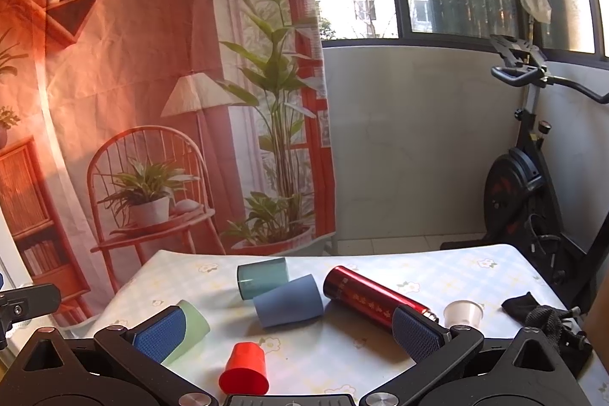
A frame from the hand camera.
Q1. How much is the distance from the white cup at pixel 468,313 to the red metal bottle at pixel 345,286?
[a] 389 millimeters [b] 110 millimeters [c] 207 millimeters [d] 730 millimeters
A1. c

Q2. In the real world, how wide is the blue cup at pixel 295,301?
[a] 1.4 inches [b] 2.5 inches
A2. b

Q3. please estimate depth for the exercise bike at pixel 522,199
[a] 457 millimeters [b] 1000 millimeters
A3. b

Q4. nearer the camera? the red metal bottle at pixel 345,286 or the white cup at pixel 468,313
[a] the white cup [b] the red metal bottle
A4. a

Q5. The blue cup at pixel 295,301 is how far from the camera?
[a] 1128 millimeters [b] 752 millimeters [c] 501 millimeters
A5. c

